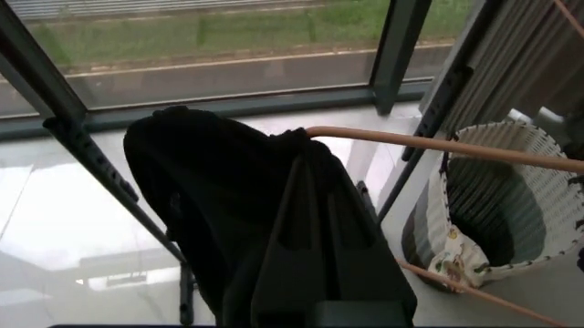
**Question:** Can you tell how far point x=122, y=121 is from the camera? Measure in meters.
**Answer:** 1.38 m

**Question:** Tell me the distance from the viewpoint to point x=437, y=30. Measure in meters.
**Answer:** 1.30 m

**Question:** Which of point x=37, y=217 and point x=338, y=118 is at the greater distance from the camera?
**Answer:** point x=338, y=118

